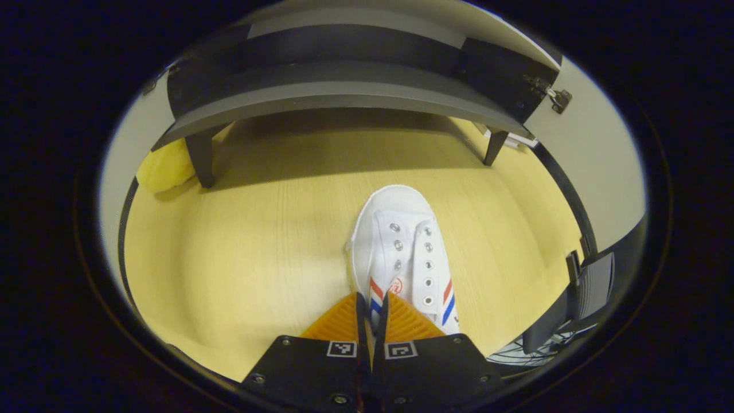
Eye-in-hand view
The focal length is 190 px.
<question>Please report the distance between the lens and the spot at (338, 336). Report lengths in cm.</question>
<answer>7.9 cm</answer>
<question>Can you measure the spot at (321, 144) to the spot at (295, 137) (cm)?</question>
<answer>5.0 cm</answer>
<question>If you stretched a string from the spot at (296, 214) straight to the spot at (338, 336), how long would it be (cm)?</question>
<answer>15.0 cm</answer>
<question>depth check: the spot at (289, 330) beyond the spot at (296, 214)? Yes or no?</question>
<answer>No</answer>
